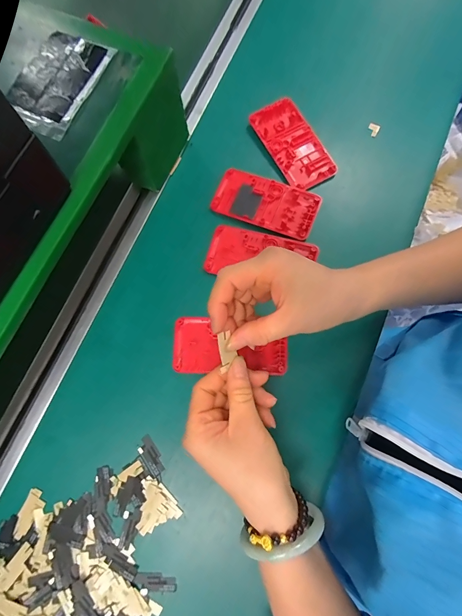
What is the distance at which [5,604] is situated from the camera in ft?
0.889

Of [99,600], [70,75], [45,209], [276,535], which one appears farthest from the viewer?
[45,209]

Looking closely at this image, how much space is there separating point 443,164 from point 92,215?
2.184 feet

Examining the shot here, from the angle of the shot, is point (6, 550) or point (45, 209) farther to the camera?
point (45, 209)

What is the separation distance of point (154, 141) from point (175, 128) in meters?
0.046

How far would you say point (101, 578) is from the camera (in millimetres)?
280

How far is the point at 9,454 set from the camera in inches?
12.23

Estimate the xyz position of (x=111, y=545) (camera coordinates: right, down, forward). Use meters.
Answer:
(-0.117, 0.233, 0.290)

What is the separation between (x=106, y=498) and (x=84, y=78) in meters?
0.408

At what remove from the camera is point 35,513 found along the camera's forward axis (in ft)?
0.972

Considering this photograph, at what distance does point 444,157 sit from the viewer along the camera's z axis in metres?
0.668

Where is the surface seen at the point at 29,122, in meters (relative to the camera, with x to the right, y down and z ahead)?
(-0.183, -0.167, 0.299)

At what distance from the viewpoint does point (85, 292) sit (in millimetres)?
370

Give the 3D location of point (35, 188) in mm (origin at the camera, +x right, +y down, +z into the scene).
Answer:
(-216, -129, 356)

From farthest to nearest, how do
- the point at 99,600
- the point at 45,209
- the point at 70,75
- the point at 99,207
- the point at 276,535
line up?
the point at 99,207, the point at 45,209, the point at 70,75, the point at 99,600, the point at 276,535

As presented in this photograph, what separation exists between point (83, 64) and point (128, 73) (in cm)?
4.5

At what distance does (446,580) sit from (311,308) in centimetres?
17.0

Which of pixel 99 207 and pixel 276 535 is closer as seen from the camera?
pixel 276 535

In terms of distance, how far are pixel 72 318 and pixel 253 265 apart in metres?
0.246

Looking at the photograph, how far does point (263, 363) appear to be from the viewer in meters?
0.332

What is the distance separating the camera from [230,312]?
0.806ft

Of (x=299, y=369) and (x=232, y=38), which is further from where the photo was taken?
(x=232, y=38)

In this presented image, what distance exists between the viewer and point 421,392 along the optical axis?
0.220m
